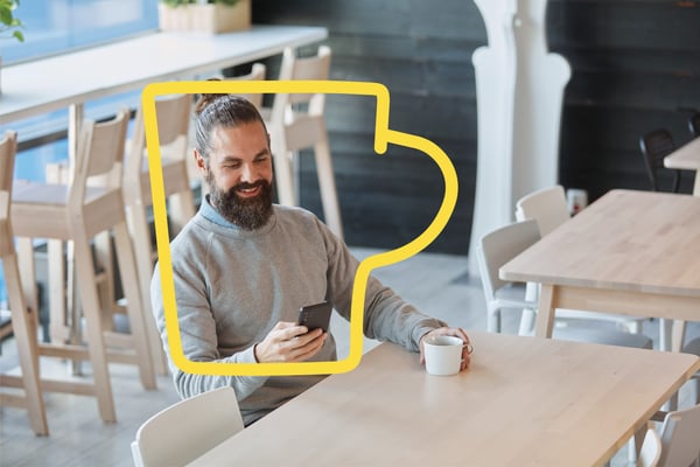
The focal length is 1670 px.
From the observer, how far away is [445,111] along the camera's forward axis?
7.92m

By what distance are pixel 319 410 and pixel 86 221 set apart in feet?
7.63

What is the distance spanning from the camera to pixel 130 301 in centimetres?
569

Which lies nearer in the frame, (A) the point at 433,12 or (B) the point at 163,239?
(B) the point at 163,239

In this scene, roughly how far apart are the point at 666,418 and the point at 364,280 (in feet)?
2.62

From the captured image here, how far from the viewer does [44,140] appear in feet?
21.5

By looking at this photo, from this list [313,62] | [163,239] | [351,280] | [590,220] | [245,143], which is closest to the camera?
[163,239]

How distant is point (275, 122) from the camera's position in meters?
7.11

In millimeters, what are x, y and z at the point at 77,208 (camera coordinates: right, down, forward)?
(-844, -78, 5166)

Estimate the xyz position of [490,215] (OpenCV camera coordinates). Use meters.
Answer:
(0.62, -0.08, 7.33)

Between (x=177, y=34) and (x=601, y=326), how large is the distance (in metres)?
2.46

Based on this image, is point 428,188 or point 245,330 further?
point 428,188

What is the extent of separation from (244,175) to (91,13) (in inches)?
180

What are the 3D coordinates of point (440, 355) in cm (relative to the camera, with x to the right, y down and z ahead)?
(18, 24, 326)

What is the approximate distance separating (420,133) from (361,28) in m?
0.59

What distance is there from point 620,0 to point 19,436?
3.43 meters

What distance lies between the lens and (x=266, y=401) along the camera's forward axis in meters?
3.41

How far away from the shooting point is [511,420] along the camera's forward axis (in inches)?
117

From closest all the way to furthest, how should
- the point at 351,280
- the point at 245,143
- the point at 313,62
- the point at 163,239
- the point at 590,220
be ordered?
the point at 163,239 → the point at 245,143 → the point at 351,280 → the point at 590,220 → the point at 313,62

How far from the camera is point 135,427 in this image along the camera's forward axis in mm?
5330

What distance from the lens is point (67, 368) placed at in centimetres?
608

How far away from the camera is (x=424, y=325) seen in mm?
3466

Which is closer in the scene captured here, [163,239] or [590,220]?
[163,239]
